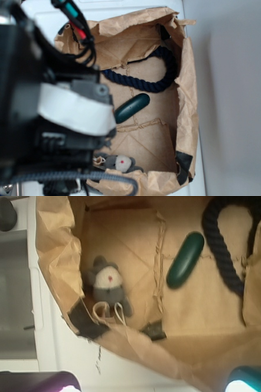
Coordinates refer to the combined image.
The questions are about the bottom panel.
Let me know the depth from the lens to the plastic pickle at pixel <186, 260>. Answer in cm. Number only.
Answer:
22.3
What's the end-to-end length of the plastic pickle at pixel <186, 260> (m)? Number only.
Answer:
0.074
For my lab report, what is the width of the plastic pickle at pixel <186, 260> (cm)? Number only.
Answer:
2.6
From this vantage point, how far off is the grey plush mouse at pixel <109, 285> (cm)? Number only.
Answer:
20.0
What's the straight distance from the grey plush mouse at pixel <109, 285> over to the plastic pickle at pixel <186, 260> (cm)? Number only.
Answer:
9.4
